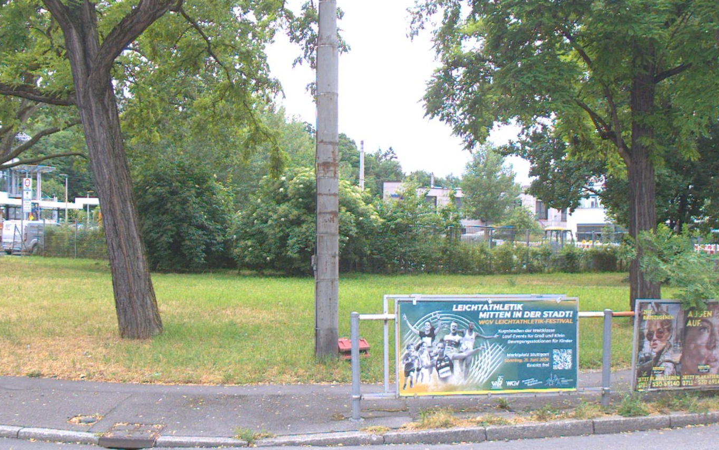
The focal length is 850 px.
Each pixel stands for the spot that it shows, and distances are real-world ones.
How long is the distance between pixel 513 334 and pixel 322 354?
9.34 ft

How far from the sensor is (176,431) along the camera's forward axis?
7844mm

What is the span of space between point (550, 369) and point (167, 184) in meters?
25.8

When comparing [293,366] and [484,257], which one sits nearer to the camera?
[293,366]

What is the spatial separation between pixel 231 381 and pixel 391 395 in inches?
96.4

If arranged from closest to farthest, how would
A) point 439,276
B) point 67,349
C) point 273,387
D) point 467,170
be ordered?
1. point 273,387
2. point 67,349
3. point 439,276
4. point 467,170

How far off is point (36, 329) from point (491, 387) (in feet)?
26.3

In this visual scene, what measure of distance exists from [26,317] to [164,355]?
4.79 m

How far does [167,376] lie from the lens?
1005cm

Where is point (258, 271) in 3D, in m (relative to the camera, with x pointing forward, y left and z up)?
(31.89, 3.79, -1.65)

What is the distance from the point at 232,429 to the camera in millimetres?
7920

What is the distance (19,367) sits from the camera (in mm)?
10419

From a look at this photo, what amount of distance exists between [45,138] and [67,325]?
61.9ft

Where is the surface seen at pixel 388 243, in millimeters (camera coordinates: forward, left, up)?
(32666, -1104, -656)

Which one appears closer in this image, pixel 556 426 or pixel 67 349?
pixel 556 426

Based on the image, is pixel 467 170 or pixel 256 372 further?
pixel 467 170

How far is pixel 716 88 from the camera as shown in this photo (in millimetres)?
13649

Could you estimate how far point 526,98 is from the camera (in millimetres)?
13704

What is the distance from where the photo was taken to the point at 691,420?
8401 mm

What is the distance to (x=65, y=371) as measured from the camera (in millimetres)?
10185

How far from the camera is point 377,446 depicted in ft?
24.9

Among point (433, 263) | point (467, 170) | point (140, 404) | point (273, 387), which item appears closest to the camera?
point (140, 404)

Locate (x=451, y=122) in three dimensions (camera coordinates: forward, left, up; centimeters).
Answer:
(1670, -179, 189)
